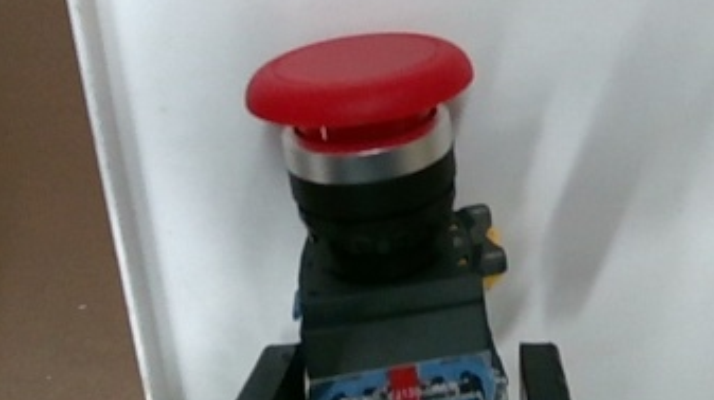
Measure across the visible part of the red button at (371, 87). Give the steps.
True size ≈ 3.8 cm
Opposite edges: (248, 87), (465, 87)
Apparent size = 465 - 248 = 217 px
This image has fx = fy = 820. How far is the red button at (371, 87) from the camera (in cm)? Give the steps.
Depth = focal length · true size / apparent size = 820 · 3.8 / 217 = 14.4 cm
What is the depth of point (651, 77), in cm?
17.3
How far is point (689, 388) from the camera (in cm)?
19.9
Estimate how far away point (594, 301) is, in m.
0.189
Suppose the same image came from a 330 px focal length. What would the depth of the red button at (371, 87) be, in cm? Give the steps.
Depth = focal length · true size / apparent size = 330 · 3.8 / 217 = 5.8 cm
